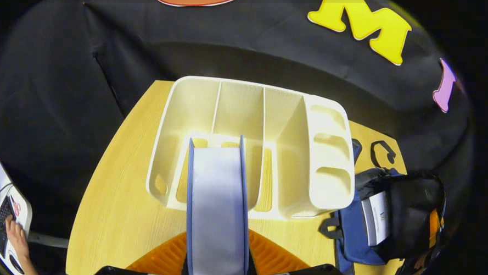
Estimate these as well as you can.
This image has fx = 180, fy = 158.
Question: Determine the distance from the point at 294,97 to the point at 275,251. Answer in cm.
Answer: About 29.7 centimetres

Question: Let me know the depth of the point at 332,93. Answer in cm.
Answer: About 49.3 centimetres

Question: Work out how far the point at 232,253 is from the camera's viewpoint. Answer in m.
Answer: About 0.091 metres

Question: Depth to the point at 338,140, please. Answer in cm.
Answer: About 29.9 centimetres

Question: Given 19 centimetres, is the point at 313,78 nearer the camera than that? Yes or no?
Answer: No

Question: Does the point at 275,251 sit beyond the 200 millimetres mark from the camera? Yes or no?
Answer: No

